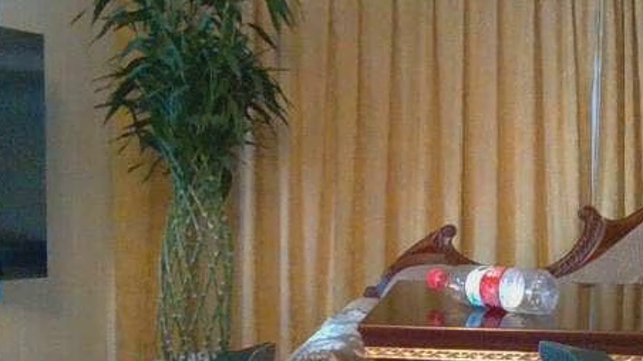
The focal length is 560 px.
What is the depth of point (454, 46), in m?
2.79
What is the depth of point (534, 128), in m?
2.75
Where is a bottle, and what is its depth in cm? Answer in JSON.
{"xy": [515, 290], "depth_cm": 77.4}
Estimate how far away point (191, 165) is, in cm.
222.1
